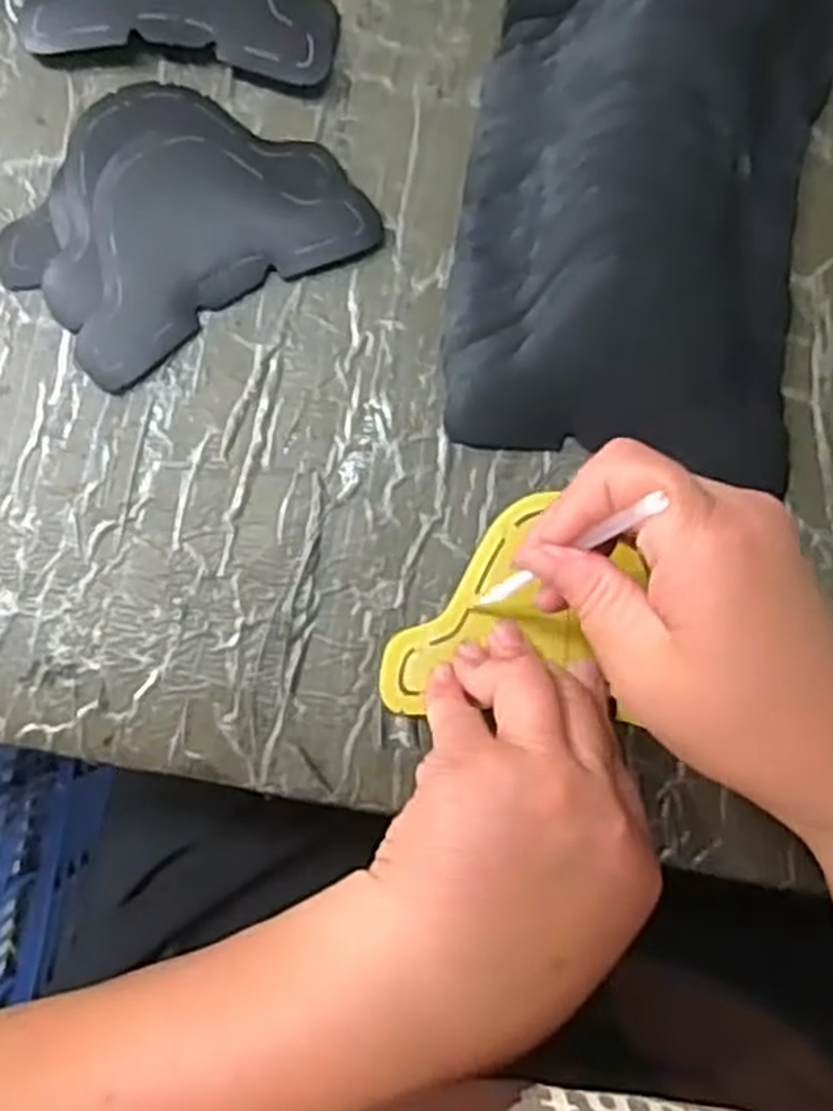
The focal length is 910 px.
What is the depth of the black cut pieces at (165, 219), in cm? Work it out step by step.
Edges: (49, 312), (331, 153)
Actual span ≈ 13.8 cm
Span in the image = √((331 - 49)² + (312 - 153)²) = 324 px
Distance = focal length × actual span / span in the image = 910 × 13.8 / 324 = 38.8 cm
